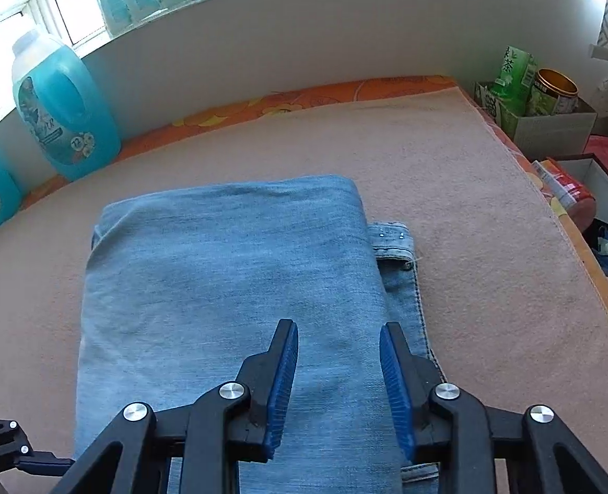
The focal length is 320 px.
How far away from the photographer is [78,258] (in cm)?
32.3

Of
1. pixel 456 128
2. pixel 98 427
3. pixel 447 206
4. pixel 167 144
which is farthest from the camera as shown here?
pixel 167 144

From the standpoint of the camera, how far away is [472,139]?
1.037 ft

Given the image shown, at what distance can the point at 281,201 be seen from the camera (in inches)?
8.65

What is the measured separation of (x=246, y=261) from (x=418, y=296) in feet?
0.36

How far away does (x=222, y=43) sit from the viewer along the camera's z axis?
1.256 feet

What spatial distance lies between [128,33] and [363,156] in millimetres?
390

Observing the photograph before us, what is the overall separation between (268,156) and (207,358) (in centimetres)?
24.7

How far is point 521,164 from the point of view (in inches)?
11.23

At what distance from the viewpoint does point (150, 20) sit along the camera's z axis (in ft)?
1.11

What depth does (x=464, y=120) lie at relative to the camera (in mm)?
342

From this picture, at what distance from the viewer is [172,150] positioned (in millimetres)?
412

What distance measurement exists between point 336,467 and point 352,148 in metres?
0.30

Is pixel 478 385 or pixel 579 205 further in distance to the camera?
pixel 579 205

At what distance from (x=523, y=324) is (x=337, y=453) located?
0.16 metres

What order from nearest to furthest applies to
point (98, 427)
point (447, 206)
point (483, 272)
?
point (98, 427) < point (483, 272) < point (447, 206)

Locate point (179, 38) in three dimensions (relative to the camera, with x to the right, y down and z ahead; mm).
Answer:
(-183, -294, 367)

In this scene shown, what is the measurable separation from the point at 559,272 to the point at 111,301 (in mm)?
348

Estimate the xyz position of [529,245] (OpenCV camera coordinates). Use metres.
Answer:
(0.187, -0.002, 0.223)

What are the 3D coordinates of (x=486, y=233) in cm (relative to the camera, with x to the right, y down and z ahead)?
(15.1, -1.2, 24.0)

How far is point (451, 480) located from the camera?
0.148ft

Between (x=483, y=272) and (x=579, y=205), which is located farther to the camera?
(x=579, y=205)

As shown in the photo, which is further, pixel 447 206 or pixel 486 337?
pixel 447 206
